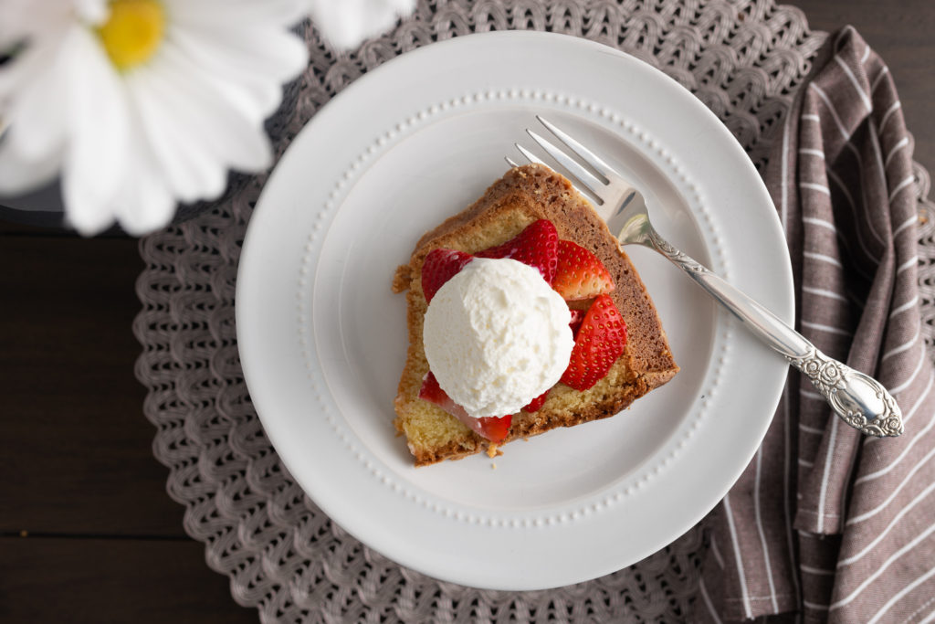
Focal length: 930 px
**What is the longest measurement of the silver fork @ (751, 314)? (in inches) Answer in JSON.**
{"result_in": 7.2}

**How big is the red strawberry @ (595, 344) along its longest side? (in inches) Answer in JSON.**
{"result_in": 1.4}

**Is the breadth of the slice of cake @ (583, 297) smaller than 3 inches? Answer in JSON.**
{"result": false}

